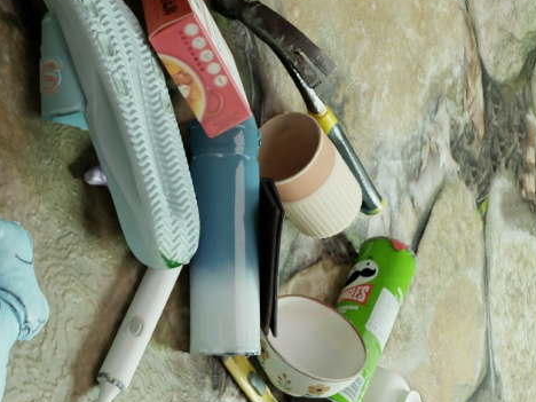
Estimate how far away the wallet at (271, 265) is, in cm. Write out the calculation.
Edges: (272, 179), (271, 335)
True size parallel to the image plane: about 14.4 cm
Size in pixels = sqrt((272 - 271)^2 + (335 - 179)^2) = 156 px
Focal length: about 1050 px
Depth = focal length * true size / size in pixels = 1050 * 14.4 / 156 = 96.9 cm
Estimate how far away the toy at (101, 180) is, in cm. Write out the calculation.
Edges: (84, 180), (197, 231)
True size parallel to the image plane: about 10.2 cm
Size in pixels = sqrt((197 - 84)^2 + (231 - 180)^2) = 124 px
Depth = focal length * true size / size in pixels = 1050 * 10.2 / 124 = 86.4 cm
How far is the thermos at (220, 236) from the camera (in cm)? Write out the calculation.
Edges: (226, 130), (226, 355)
True size parallel to the image plane: about 20.1 cm
Size in pixels = 355 - 130 = 225 px
Depth = focal length * true size / size in pixels = 1050 * 20.1 / 225 = 93.8 cm
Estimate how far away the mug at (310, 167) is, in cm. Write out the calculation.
Edges: (272, 117), (340, 233)
True size parallel to the image plane: about 13.3 cm
Size in pixels = sqrt((340 - 272)^2 + (233 - 117)^2) = 134 px
Depth = focal length * true size / size in pixels = 1050 * 13.3 / 134 = 104.2 cm
